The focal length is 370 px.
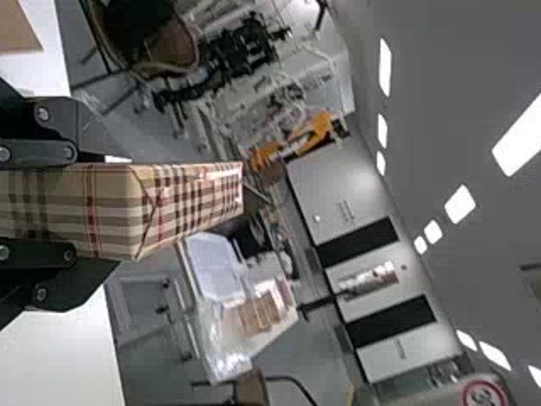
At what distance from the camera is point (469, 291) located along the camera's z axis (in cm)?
615.9

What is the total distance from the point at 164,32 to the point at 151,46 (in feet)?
0.382

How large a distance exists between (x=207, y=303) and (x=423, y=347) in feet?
30.769

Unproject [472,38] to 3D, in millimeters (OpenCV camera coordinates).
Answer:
(1657, -1355, 2949)

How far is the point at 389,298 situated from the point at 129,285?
27.870 feet

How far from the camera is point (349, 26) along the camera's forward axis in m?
6.549

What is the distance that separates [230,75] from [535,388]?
562.4 centimetres

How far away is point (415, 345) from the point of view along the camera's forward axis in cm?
896.3

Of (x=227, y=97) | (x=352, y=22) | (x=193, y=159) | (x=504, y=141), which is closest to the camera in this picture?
(x=504, y=141)

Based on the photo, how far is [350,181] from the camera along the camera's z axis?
31.777ft

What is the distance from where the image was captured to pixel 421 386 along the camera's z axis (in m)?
8.809

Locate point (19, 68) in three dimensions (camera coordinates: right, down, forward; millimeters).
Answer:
(-384, -206, 564)

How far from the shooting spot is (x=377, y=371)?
29.807 feet

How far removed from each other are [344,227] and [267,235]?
828.6cm

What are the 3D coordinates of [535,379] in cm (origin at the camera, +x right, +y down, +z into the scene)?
(350.8, 234.6, 476.7)

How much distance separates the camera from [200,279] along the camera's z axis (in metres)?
1.087

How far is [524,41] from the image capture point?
7.722 feet

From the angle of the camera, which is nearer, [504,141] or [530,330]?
[504,141]

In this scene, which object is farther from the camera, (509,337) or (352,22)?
(352,22)

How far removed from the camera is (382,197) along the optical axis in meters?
9.497

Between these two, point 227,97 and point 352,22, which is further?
point 352,22

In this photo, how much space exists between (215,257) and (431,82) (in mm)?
3877

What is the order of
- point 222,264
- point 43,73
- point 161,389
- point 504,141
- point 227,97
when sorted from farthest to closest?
point 227,97, point 504,141, point 161,389, point 222,264, point 43,73
